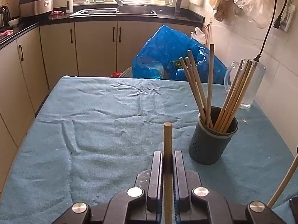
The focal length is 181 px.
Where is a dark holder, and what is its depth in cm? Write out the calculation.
Location: (212, 145)
Opposite edges: (193, 132), (227, 144)
Apparent size = sqrt((227 - 193)**2 + (144 - 132)**2) = 36 px
True size ~ 7.1 cm
Distance = focal length * true size / apparent size = 181 * 7.1 / 36 = 35.7 cm
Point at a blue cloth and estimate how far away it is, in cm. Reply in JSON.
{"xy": [111, 136], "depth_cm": 39.0}
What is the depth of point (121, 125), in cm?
42.3
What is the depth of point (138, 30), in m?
1.350
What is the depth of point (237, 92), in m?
0.345
